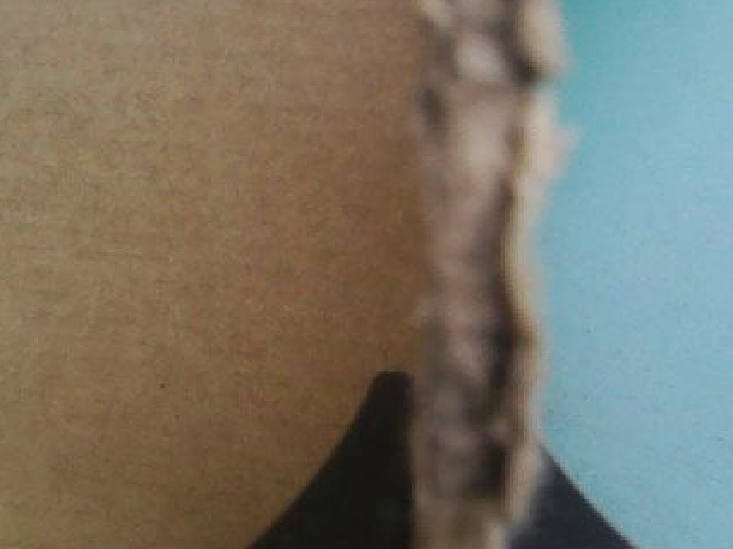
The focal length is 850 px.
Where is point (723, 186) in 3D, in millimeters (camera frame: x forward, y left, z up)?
(393, -170, 42)

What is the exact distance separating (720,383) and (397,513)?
322 mm

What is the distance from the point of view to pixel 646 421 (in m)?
0.369

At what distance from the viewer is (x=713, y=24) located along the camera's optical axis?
1.369ft

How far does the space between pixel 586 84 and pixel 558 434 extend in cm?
17.5

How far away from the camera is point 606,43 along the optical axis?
1.390 ft

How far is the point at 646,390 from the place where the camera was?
373mm

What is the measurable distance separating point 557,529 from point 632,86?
373mm

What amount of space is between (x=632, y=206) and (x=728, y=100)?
0.075 m

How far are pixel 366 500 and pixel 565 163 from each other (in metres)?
0.345

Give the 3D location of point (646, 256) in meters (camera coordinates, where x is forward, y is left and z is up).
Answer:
(0.389, -0.131, 0.008)

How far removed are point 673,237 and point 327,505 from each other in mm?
340

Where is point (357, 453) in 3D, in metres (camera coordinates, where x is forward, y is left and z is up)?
(0.096, 0.001, -0.020)

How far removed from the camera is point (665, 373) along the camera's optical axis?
0.374 m

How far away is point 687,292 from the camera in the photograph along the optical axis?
38.2 centimetres

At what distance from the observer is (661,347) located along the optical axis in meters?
0.377

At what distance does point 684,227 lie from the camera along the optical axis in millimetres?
390

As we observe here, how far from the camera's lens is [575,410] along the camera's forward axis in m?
0.375
